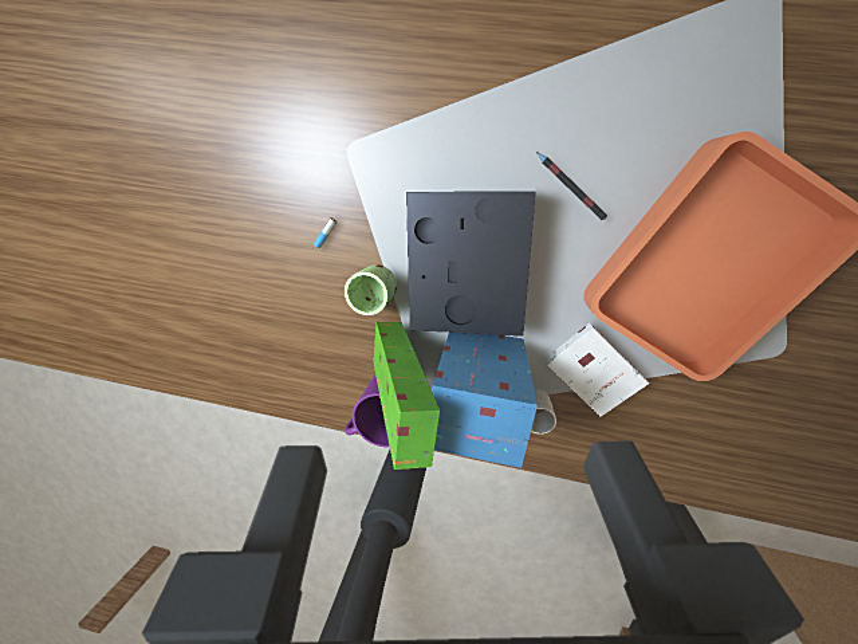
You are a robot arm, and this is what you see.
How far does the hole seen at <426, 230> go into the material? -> 13mm.
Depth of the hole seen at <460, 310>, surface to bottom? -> 7mm.
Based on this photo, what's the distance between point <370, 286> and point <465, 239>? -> 159mm.
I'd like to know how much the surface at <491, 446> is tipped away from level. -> 0°.
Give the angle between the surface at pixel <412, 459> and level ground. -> 23°.
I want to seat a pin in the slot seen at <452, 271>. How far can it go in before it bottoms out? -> 4mm.
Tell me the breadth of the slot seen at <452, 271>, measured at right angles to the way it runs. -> 11mm.
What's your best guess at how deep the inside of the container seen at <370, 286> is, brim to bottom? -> 50mm.
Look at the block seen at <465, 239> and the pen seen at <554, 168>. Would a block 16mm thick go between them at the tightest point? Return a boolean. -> True
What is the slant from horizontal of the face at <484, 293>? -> 0°.
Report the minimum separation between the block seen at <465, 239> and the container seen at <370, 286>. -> 27mm.
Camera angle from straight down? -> 22°.
